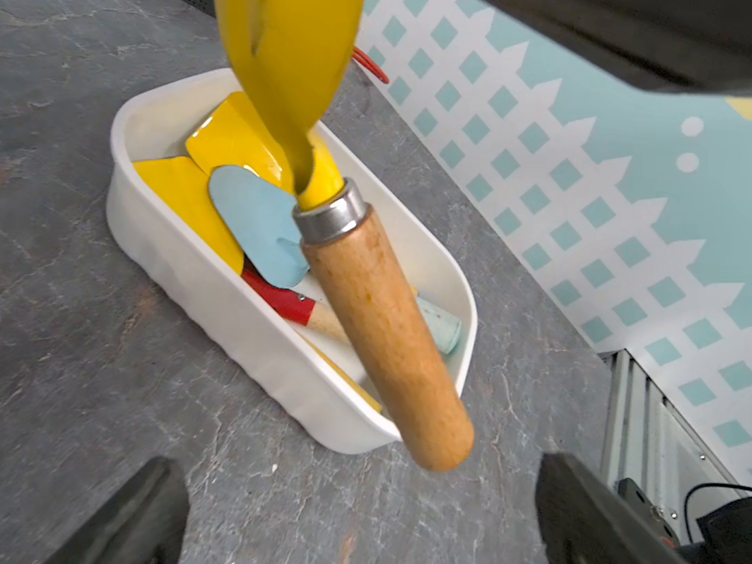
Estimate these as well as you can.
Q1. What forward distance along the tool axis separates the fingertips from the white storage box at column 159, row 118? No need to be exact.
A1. Around 21 centimeters

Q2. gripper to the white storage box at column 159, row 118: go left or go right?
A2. Left

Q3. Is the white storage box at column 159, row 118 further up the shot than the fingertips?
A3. Yes

